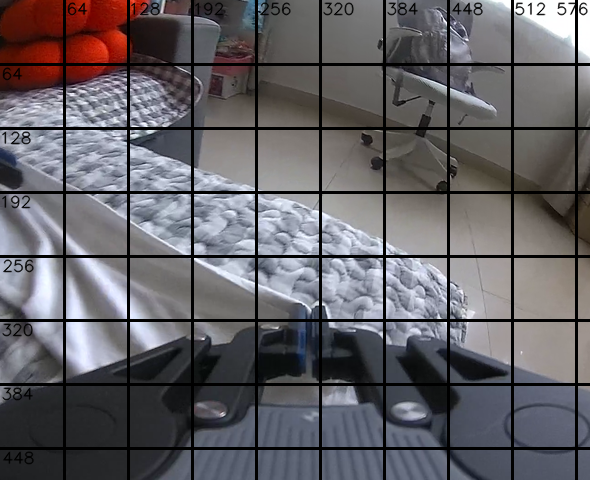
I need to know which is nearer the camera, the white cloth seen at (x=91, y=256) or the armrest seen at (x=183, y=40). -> The white cloth
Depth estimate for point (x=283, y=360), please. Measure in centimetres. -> 9.2 centimetres
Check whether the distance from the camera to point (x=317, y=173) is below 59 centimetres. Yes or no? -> No
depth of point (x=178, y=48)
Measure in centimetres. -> 68.9 centimetres
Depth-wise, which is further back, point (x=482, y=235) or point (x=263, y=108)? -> Point (x=263, y=108)
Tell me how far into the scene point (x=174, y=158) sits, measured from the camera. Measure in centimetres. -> 89.2 centimetres
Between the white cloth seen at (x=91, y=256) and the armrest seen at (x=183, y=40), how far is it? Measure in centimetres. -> 71.9 centimetres
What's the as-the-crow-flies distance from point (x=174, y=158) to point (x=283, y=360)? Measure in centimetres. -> 90.4 centimetres
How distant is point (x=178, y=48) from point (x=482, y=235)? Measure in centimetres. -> 129.0 centimetres
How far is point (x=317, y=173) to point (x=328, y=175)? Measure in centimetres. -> 5.0 centimetres
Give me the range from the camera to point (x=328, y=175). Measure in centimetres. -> 138.3 centimetres
